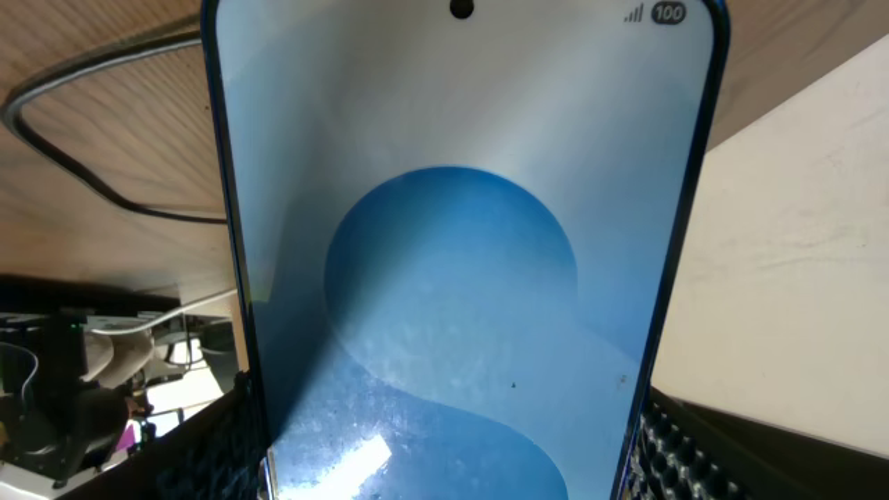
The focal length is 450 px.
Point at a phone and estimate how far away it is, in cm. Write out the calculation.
Location: (461, 138)
Opposite edges: (234, 250), (679, 250)
Size in pixels = 679 - 234 = 445 px
Actual size ~ 7.6 cm
Depth = focal length * actual size / size in pixels = 450 * 7.6 / 445 = 7.7 cm
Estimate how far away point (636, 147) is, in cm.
7.0
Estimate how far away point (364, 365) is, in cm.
8.5
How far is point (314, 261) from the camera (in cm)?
7.8
